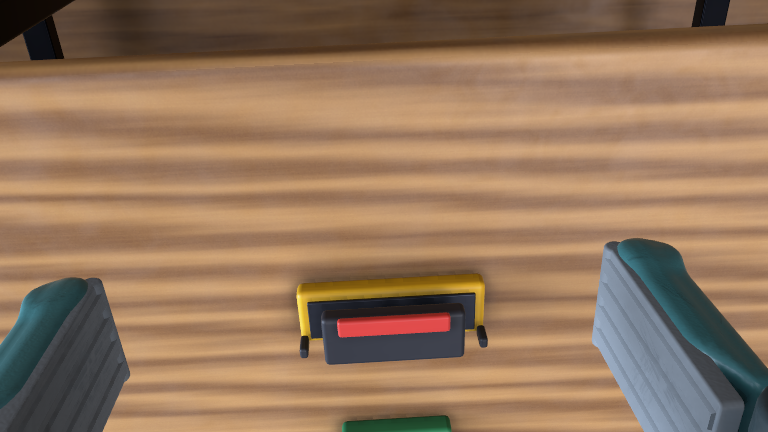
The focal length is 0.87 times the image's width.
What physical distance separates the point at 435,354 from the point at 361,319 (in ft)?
0.27

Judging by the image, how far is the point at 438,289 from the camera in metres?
0.63

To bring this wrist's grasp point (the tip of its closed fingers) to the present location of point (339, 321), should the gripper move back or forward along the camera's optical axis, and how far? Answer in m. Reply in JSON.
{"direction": "forward", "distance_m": 0.451}

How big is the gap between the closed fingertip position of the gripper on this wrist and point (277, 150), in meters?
0.46

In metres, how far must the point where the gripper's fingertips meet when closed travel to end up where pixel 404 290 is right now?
0.50

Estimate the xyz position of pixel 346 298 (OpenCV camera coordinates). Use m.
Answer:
(-0.035, 0.078, 0.632)

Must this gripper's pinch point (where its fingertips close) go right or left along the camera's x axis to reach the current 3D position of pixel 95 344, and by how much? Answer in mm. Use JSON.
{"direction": "left", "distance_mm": 48}

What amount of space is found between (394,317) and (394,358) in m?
0.05

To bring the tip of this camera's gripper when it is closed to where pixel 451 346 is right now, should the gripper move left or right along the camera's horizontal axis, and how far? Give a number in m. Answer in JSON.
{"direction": "right", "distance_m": 0.067}

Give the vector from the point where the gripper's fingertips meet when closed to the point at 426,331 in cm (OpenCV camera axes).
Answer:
(4.3, 8.4, 45.8)

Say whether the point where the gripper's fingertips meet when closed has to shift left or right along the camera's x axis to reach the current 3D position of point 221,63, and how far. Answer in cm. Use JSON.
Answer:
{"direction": "left", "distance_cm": 12.7}

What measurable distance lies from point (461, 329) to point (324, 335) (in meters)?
0.12

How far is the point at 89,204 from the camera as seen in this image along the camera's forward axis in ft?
1.95

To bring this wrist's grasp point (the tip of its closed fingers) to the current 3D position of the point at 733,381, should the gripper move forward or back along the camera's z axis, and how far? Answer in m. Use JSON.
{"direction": "back", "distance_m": 0.037}

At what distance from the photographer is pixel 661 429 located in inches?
4.37

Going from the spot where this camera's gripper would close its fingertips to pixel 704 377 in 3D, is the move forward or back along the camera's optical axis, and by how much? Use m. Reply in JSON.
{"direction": "back", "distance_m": 0.039}

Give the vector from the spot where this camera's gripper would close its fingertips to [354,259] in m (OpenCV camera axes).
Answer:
(-0.023, 0.023, 0.502)

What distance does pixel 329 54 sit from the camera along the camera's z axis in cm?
54.4

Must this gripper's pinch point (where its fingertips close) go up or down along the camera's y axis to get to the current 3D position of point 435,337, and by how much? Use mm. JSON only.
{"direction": "down", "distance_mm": 92}

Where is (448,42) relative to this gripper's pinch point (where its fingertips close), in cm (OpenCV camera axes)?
(5.8, -16.2, 41.7)
